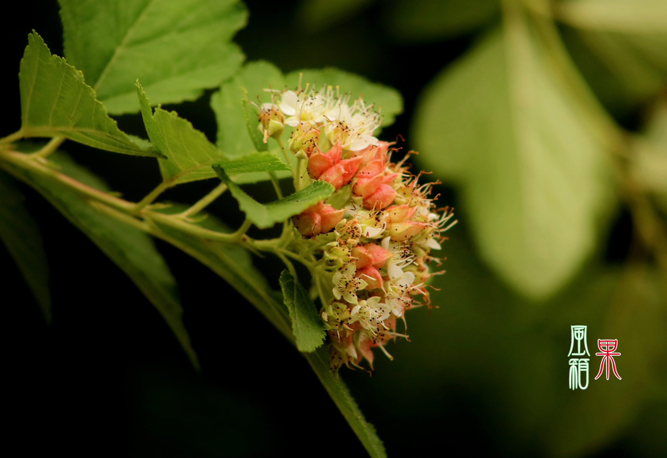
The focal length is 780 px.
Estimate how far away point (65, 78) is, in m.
0.110
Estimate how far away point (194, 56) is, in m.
0.144
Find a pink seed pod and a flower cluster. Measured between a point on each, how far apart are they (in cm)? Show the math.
Pink seed pod: at (333, 166), depth ≈ 12.1 cm
Flower cluster: at (362, 222), depth ≈ 12.4 cm
Difference across the image ≈ 1.0 cm
Depth difference = 12.4 - 12.1 = 0.3 cm
Distance = √(difference across the image² + depth difference²) = √(1.0² + 0.3²) = 1.0 cm
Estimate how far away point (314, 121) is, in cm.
12.9
